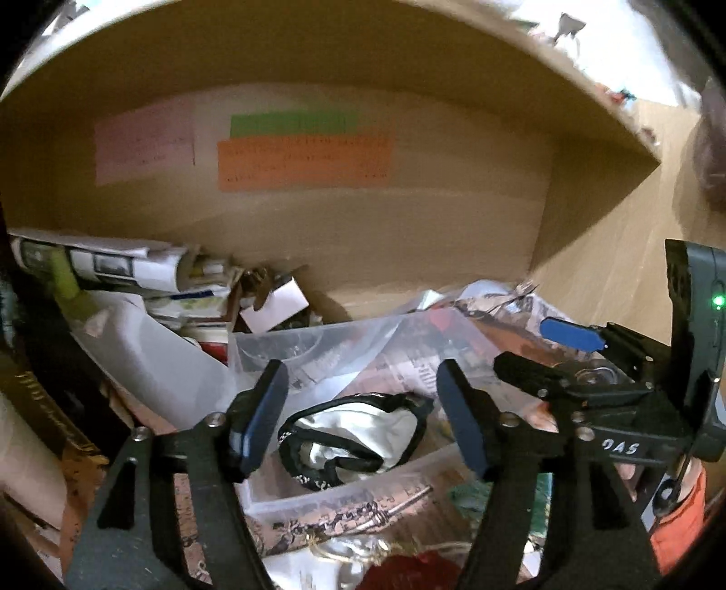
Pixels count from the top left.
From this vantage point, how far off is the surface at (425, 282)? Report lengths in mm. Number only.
432

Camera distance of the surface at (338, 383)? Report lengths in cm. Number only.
30.5

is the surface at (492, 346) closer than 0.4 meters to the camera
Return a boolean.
True

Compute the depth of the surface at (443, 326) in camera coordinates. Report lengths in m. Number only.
0.342

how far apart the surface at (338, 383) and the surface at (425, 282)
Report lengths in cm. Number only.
21.5

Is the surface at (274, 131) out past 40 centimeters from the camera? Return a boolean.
False

